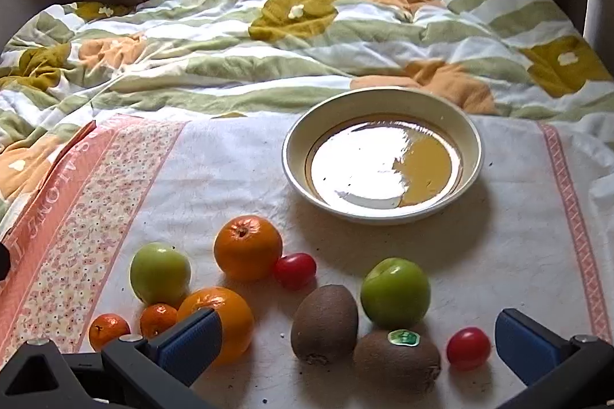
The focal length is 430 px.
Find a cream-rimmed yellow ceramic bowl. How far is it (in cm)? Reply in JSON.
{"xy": [379, 154], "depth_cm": 44.8}
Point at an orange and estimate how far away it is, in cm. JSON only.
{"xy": [248, 245], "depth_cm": 33.8}
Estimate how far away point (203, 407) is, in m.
0.065
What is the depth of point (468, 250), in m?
0.366
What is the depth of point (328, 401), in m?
0.288
